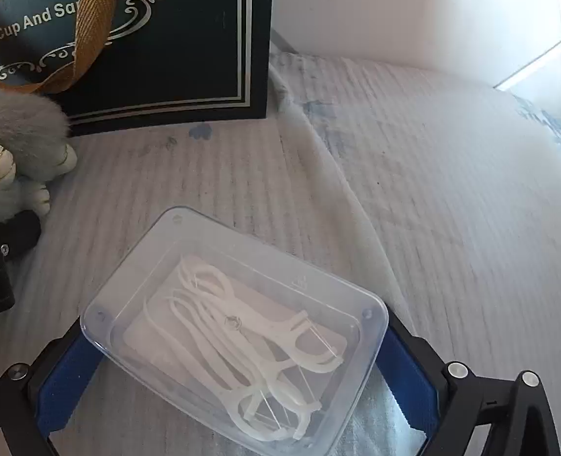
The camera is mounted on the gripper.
hey which is further back, the point at x=455, y=48 or the point at x=129, y=206

The point at x=455, y=48.

Camera-to-point at x=217, y=411 range? A rough figure will do.

3 inches.

In terms of distance to the camera, which is greater: the point at x=264, y=91 or the point at x=34, y=30?

The point at x=264, y=91.

Which of the two, the point at x=375, y=48 or the point at x=172, y=11, is further from the camera?

The point at x=375, y=48.

Please compute the straight-line distance between the point at x=34, y=30 and the point at x=375, y=48. A rough figure will do.

11 inches.

